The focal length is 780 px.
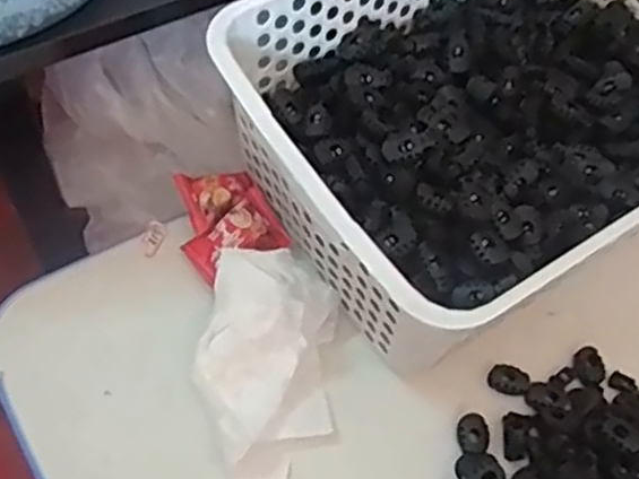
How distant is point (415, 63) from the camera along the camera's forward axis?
18.32 inches

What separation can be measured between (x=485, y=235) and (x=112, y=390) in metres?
0.213

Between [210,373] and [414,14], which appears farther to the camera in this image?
[414,14]

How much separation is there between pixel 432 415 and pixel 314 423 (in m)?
0.065

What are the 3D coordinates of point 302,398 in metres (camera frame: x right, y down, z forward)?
(-0.009, 0.086, 0.418)

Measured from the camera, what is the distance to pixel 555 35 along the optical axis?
0.510 metres

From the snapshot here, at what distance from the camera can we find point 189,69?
0.464 metres

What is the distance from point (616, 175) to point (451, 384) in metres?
0.152

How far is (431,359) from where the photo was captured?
433 millimetres

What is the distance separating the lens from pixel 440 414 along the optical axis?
0.422m

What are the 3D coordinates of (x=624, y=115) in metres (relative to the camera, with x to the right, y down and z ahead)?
(0.183, -0.074, 0.468)

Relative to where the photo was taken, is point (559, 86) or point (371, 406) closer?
point (371, 406)

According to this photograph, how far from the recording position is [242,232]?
0.448m

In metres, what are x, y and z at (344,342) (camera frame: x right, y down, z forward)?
(0.014, 0.059, 0.441)

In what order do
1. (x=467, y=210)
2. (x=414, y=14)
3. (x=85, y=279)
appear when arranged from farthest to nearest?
(x=414, y=14), (x=85, y=279), (x=467, y=210)

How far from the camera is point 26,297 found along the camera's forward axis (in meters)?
0.438

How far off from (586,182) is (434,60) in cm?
11.7

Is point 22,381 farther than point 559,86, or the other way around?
point 559,86

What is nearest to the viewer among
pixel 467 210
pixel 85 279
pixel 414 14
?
pixel 467 210

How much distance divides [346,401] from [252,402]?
5.2 cm

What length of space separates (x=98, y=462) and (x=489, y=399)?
0.693 ft

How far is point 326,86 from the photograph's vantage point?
458 millimetres

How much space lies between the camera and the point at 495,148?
0.460m
